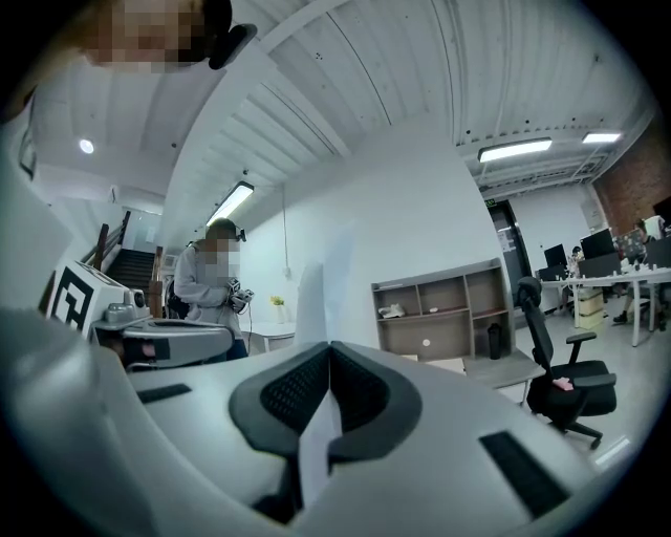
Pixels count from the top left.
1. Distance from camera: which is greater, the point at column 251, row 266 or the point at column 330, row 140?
I think the point at column 251, row 266.
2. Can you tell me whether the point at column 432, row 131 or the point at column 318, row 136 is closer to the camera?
The point at column 432, row 131 is the nearer one.
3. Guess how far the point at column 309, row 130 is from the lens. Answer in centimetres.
That's 137 cm.
